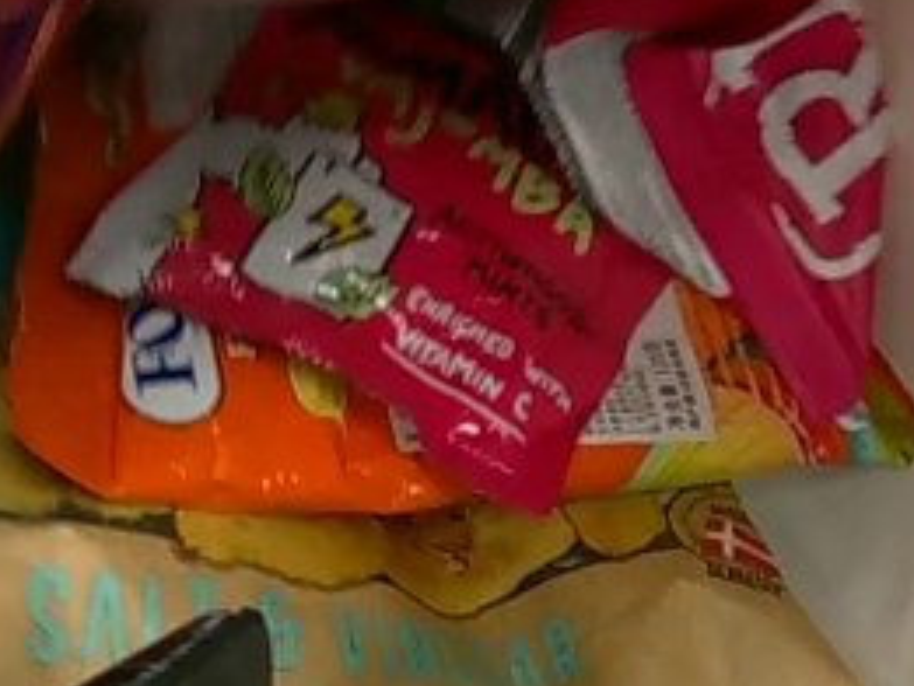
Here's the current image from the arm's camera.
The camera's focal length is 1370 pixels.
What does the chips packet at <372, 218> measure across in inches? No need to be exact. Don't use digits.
Three inches.
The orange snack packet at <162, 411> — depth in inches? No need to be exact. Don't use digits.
Eight inches.
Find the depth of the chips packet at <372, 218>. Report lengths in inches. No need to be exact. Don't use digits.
Eight inches.
